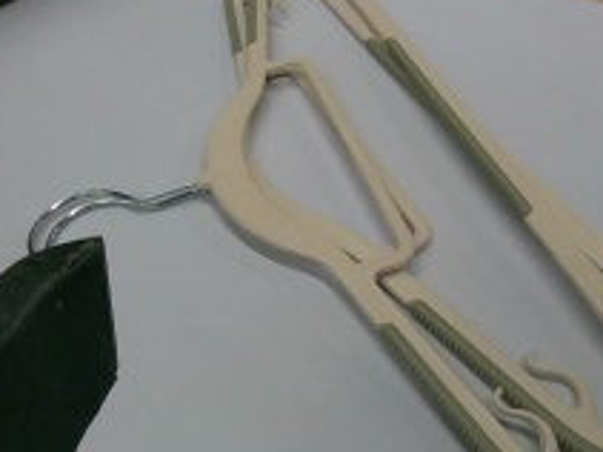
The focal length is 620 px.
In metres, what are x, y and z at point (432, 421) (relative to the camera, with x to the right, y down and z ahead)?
(0.043, 0.064, 0.202)

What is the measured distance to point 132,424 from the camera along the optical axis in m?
0.21

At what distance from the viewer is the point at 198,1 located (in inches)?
16.58

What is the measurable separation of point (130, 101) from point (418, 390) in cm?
22.7

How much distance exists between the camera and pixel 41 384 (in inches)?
2.96

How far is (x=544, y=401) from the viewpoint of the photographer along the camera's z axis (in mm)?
201

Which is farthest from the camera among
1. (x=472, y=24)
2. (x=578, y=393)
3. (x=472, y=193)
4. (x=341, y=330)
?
(x=472, y=24)

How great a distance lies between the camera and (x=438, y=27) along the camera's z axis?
0.37 metres

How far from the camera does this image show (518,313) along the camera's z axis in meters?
0.23

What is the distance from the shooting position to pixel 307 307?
0.24 metres

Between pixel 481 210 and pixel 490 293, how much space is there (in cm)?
4.5

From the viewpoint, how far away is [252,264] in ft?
0.84

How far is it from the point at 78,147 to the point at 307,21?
16.3cm

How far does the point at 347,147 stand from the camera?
30.2 cm

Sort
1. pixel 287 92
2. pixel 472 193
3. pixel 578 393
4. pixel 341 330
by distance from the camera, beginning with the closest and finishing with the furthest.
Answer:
1. pixel 578 393
2. pixel 341 330
3. pixel 472 193
4. pixel 287 92

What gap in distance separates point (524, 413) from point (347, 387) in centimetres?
5.9

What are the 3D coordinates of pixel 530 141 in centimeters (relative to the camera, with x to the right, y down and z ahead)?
(11.1, -4.1, 29.5)

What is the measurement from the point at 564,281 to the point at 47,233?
0.22 metres

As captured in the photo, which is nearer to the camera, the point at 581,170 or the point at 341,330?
the point at 341,330

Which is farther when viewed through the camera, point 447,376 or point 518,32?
point 518,32

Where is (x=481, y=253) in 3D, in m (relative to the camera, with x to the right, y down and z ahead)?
(0.073, 0.011, 0.249)

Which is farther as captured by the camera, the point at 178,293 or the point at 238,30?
the point at 238,30

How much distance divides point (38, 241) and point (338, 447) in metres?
0.16
